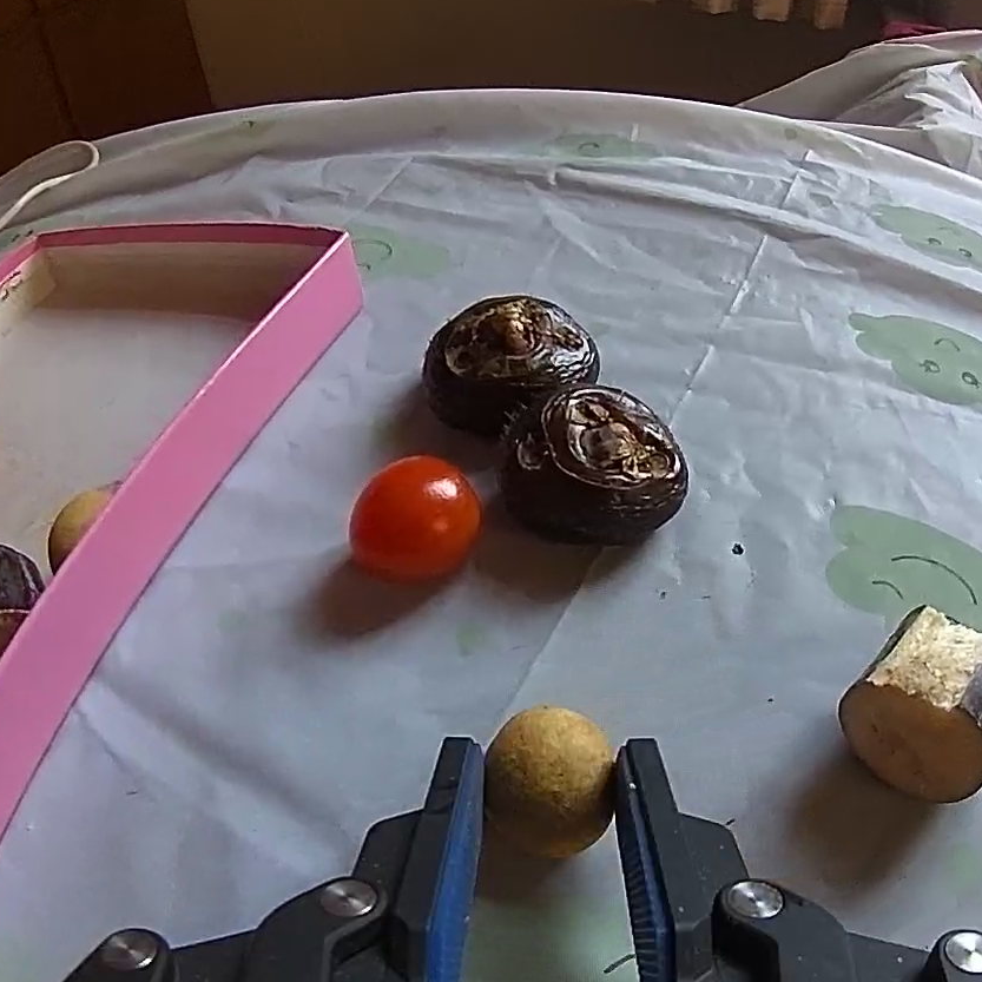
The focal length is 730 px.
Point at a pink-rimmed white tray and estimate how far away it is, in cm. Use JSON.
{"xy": [134, 355], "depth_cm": 23.0}
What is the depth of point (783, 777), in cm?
13.7
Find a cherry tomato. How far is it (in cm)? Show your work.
Pixel: (416, 520)
Endpoints: (386, 578), (445, 461)
Span in pixels = √((445 - 386)² + (578 - 461)²) = 131 px
Real span ≈ 2.9 cm
Distance from the camera = focal length × real span / span in pixels = 730 × 2.9 / 131 = 16.2 cm
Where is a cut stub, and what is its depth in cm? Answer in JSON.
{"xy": [934, 712], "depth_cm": 11.4}
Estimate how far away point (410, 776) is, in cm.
14.1
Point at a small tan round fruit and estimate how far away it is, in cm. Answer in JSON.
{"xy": [547, 759], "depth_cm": 11.7}
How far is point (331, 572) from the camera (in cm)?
17.3
